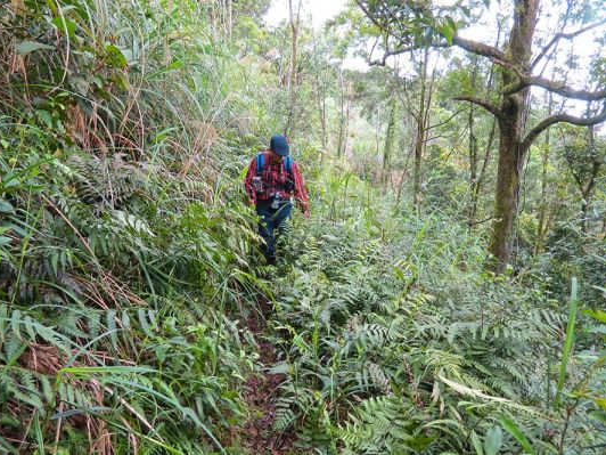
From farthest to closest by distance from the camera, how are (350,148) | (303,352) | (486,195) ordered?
(350,148) > (486,195) > (303,352)

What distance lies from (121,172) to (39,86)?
0.63m

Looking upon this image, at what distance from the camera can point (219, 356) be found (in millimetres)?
2219

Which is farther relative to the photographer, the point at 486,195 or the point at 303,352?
the point at 486,195

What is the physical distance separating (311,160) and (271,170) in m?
3.35

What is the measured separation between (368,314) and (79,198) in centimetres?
207

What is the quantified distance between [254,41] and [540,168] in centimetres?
951

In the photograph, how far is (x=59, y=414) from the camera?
1254 mm

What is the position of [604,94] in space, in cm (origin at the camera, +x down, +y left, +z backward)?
(-160, -362, -484)

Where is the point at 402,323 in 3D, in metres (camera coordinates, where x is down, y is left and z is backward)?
(0.67, -0.69, -2.76)

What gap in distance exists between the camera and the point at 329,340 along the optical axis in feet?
9.51

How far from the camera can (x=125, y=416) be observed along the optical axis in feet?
5.33

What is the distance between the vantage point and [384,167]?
10757 mm

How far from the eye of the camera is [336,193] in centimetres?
598

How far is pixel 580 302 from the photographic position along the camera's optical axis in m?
4.92

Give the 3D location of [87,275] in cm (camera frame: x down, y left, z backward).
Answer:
(25, 111, -198)

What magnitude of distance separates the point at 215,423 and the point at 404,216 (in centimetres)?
498

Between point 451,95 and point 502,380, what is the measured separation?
291 inches

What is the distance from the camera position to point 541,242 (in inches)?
369

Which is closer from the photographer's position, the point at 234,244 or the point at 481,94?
the point at 234,244

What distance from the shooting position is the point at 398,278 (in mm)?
3357

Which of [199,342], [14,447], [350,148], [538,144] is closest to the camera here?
[14,447]

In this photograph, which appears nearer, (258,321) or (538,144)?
(258,321)
